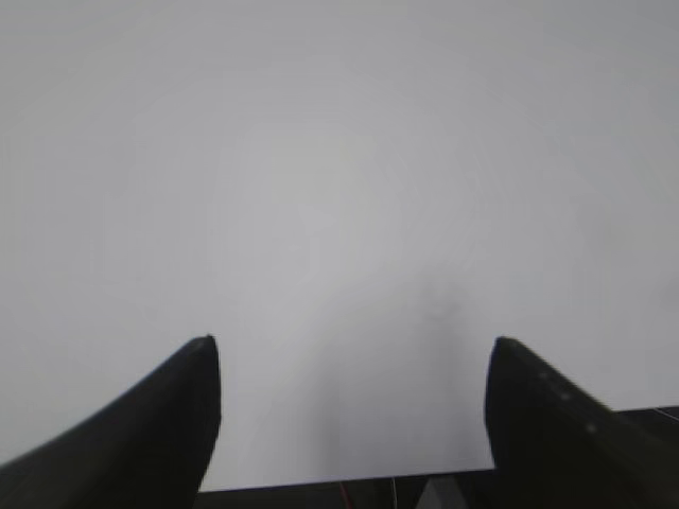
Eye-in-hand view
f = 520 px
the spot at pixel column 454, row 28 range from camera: 13.0 in
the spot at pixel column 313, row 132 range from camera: 12.6 in
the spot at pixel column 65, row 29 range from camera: 13.3 in
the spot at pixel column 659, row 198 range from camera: 12.0 in
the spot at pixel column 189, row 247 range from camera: 12.2 in
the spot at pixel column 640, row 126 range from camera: 12.3 in
